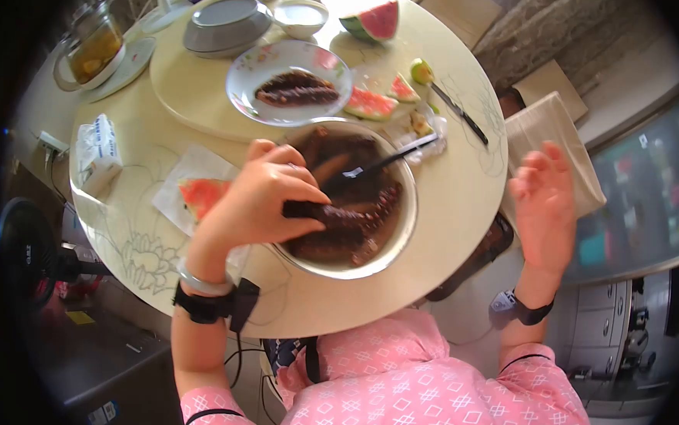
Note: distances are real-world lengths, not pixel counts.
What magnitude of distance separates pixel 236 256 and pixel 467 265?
2.333 ft

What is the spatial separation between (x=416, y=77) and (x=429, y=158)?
0.18m

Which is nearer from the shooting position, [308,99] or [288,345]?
[308,99]

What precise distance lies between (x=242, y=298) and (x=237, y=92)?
0.935 feet

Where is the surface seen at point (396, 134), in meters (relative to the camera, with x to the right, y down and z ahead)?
(0.105, -0.147, 0.417)

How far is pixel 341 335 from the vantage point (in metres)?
0.38

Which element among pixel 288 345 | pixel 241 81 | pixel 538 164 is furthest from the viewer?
pixel 288 345

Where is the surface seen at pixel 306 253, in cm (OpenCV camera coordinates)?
(-3.7, 4.7, 26.4)

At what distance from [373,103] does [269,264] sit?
29.7 centimetres

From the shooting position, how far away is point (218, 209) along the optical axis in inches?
8.14

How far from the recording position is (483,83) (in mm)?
558

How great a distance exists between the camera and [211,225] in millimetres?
204

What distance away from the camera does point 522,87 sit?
3.249 ft

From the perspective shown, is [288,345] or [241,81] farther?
[288,345]

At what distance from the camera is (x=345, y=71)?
34.3cm

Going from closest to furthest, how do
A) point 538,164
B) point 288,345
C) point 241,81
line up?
1. point 538,164
2. point 241,81
3. point 288,345

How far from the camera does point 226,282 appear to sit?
236 millimetres

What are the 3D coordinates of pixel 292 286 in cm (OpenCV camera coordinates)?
(-6.6, 10.3, 31.6)

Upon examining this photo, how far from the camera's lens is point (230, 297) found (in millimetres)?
241

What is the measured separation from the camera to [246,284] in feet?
0.85

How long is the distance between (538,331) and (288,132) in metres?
0.45

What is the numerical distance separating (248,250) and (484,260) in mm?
796
